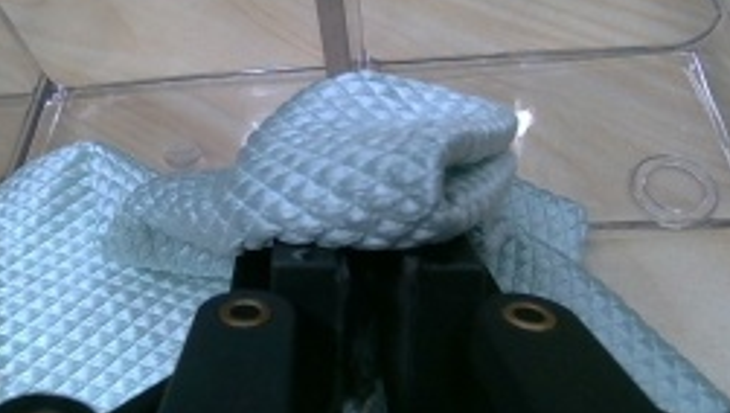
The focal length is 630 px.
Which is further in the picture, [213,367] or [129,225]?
[129,225]

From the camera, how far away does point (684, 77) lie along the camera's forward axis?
149 mm

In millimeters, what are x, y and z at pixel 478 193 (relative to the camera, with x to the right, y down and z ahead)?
(15, -2, 89)

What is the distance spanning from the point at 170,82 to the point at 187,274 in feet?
0.250

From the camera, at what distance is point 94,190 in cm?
11.5

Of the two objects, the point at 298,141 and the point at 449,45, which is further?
the point at 449,45

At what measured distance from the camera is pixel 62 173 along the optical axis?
0.372 ft

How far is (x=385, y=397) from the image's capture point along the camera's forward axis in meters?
0.084

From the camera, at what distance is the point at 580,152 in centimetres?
14.0

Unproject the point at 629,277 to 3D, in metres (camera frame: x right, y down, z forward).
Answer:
(0.049, 0.013, 0.126)

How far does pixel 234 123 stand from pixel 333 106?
2.66 inches

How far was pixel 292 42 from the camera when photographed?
16.4cm

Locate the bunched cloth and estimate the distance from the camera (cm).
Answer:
(356, 167), 8.0 cm

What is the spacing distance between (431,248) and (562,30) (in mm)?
101

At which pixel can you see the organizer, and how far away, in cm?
[487, 7], 16.5 cm

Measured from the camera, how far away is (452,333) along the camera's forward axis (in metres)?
0.076

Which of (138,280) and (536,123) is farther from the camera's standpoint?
(536,123)

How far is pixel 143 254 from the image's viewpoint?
103mm

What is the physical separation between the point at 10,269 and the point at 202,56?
81mm
